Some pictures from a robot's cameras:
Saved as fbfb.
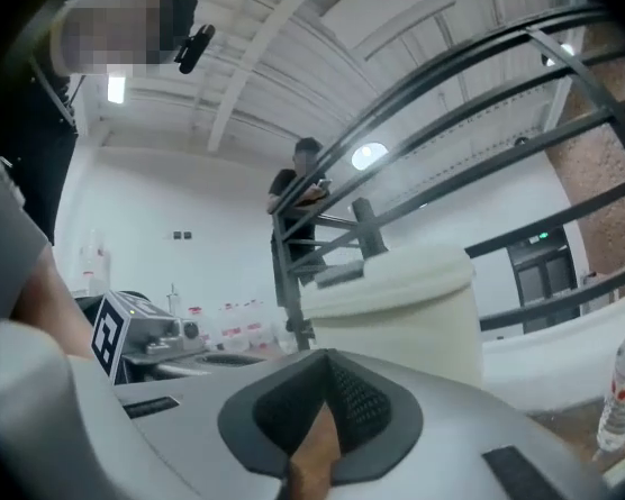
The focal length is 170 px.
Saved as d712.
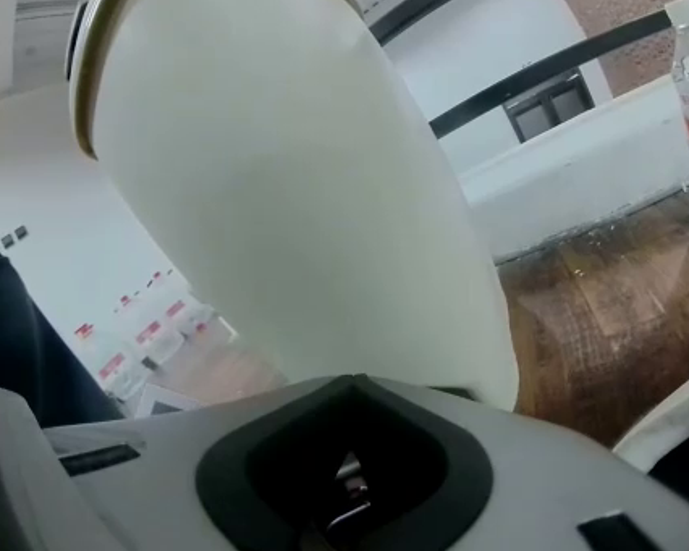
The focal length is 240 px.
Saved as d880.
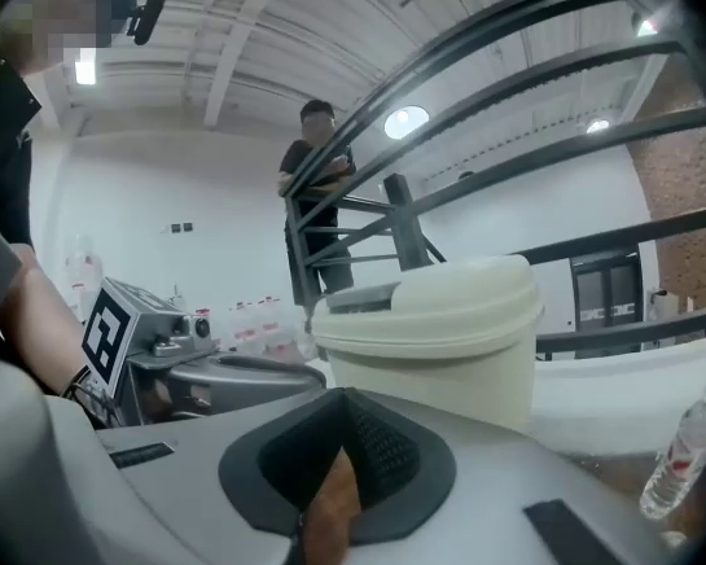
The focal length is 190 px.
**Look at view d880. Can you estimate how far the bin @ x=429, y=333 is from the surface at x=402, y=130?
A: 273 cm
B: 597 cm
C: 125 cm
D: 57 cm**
A: 273 cm

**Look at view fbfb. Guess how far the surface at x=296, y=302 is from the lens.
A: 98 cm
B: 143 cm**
A: 98 cm

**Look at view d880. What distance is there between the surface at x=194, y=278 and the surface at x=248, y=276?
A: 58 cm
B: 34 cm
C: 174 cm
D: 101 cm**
A: 58 cm

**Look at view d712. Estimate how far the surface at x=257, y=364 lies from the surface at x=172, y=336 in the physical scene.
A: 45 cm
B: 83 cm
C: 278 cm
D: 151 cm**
D: 151 cm

